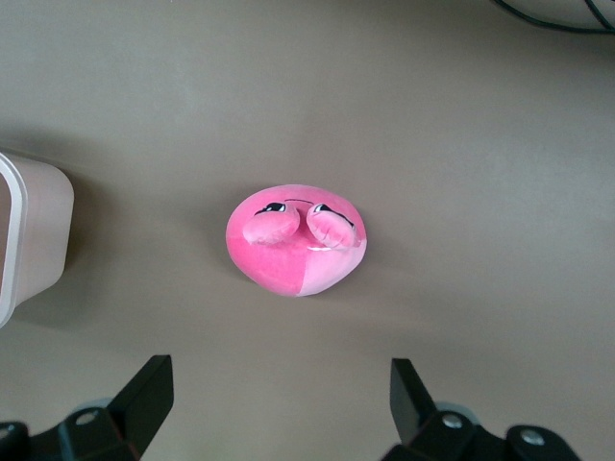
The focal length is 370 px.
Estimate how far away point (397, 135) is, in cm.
54.0
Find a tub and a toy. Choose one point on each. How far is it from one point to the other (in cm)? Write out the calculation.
Tub: at (34, 231), depth ≈ 45.8 cm
Toy: at (299, 241), depth ≈ 40.8 cm
Offset across the image ≈ 33.1 cm
Depth offset = 45.8 - 40.8 = 5.0 cm
Straight-line distance = √(offset across the image² + depth offset²) = √(33.1² + 5.0²) = 33.5 cm
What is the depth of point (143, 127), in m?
0.546
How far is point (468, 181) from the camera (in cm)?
54.9
